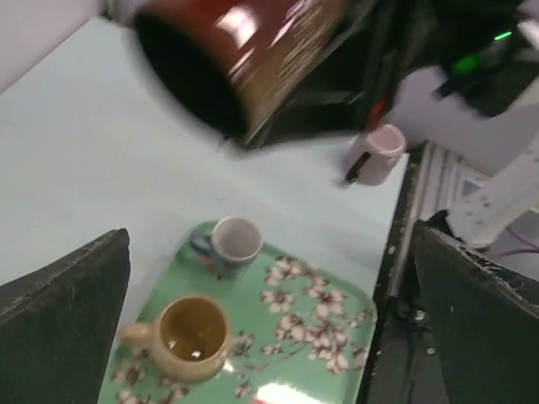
Q: The dark brown mug: still ahead of the fingertips after they advance 4 centimetres in the direction they face? (Y/N)
A: Y
Q: Q: lateral offset of the dark brown mug from the end effector's fingertips. In cm, please.
A: 1.3 centimetres left, approximately.
